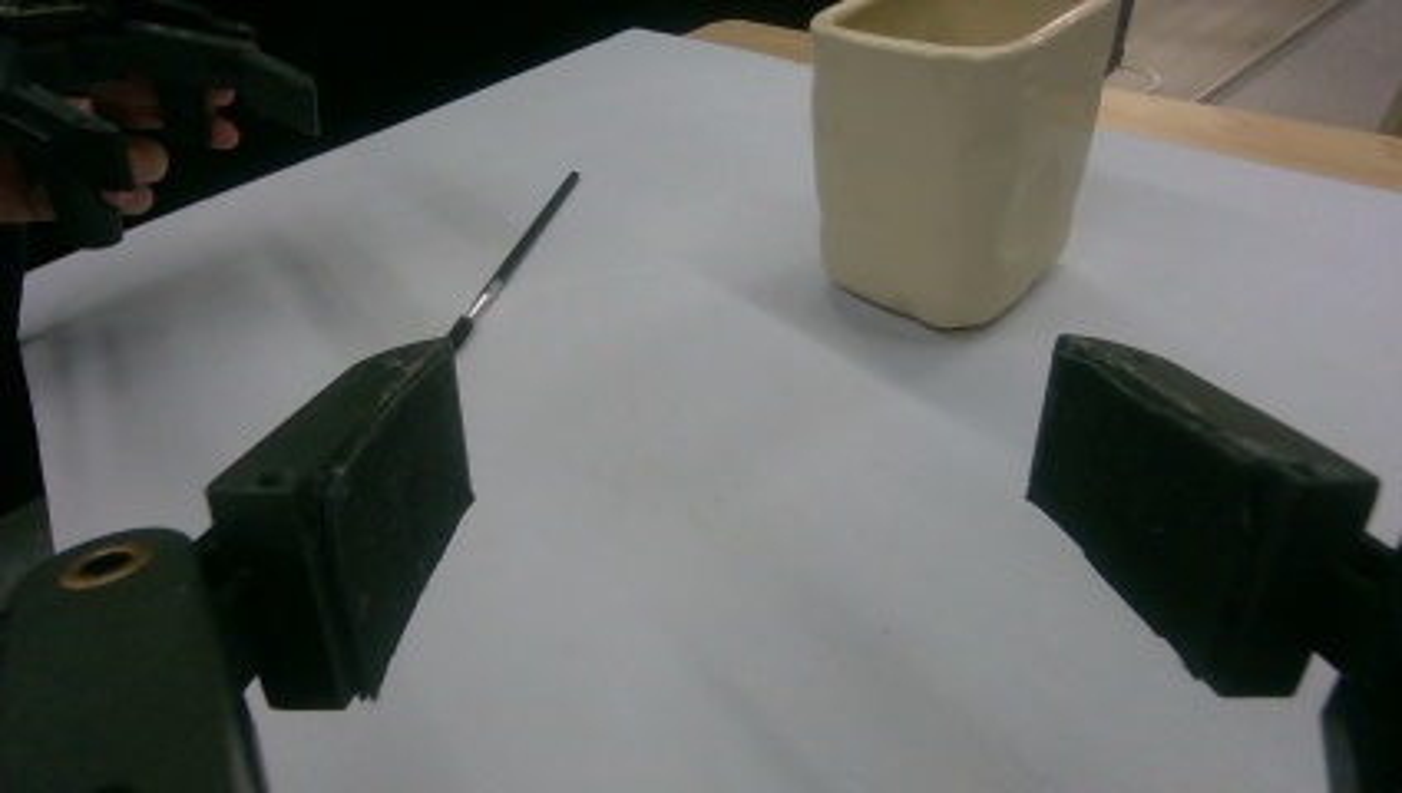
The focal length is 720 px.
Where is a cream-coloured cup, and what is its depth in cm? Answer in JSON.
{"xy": [957, 80], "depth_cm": 21.2}
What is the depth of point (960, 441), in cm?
24.0
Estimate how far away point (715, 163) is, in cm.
42.3
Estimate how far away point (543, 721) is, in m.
0.192
